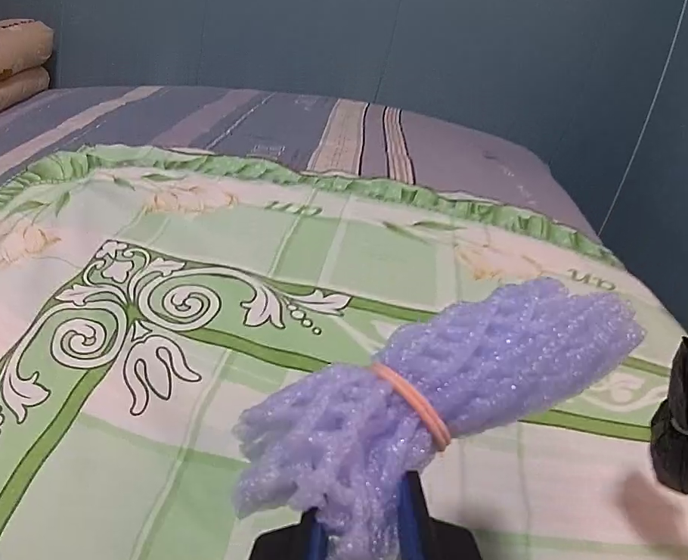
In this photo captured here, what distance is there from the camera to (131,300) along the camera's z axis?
1.160 feet

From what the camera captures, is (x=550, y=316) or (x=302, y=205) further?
(x=302, y=205)

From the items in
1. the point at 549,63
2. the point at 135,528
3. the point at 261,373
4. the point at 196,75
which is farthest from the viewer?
the point at 196,75

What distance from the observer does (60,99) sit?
1.225m

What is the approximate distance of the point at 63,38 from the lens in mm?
1342

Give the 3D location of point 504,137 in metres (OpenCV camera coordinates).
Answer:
(0.501, -0.476, 1.386)

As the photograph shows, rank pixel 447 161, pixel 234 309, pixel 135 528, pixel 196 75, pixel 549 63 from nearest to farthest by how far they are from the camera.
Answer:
pixel 135 528, pixel 234 309, pixel 447 161, pixel 549 63, pixel 196 75

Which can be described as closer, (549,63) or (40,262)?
(40,262)

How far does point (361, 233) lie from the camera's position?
48.8 cm

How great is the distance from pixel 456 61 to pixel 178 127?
845 millimetres

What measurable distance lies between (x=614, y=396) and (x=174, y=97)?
52.05 inches

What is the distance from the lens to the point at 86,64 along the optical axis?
4.592 feet

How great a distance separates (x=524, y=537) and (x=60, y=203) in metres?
0.583

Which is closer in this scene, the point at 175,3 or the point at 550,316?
the point at 550,316

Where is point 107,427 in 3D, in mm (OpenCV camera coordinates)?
(-150, 86, 253)

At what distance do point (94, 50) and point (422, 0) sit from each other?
3.670ft

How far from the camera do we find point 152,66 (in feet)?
4.594

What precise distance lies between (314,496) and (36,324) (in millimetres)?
335

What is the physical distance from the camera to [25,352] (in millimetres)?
291

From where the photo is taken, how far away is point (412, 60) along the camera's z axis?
1314 millimetres

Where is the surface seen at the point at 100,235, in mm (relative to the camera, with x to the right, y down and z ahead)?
(-251, -56, 437)

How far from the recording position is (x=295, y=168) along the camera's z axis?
774 millimetres

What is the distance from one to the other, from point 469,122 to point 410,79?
0.749 feet
